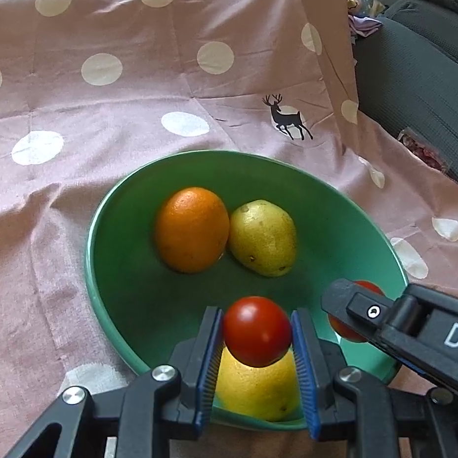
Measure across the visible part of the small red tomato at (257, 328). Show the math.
True size ≈ 2.8 cm
Opposite edges: (257, 296), (257, 367)
Apparent size = 367 − 296 = 71 px
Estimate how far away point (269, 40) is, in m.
0.466
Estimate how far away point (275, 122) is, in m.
0.487
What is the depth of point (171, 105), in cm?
40.0
